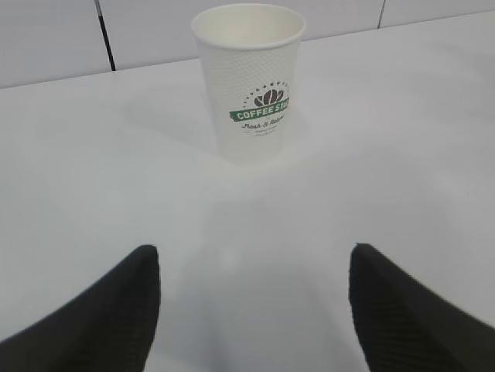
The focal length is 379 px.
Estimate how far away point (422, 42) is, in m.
0.556
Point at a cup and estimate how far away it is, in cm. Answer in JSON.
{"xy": [249, 81], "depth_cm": 27.8}
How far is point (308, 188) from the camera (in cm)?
32.2
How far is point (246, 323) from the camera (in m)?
0.231
